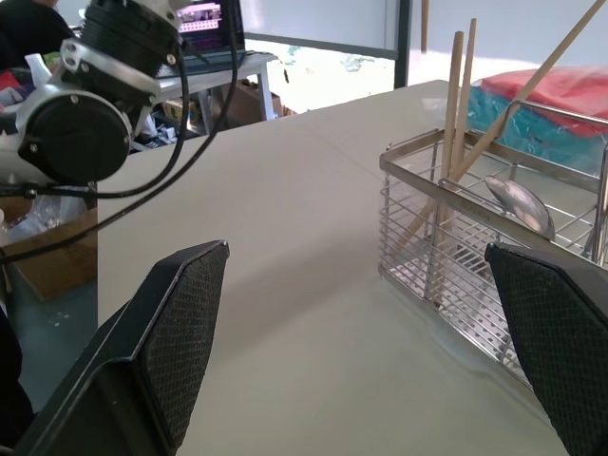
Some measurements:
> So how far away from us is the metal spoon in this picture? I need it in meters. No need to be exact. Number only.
0.20
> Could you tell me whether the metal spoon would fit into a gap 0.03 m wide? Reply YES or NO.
YES
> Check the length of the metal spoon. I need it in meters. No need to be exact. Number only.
0.05
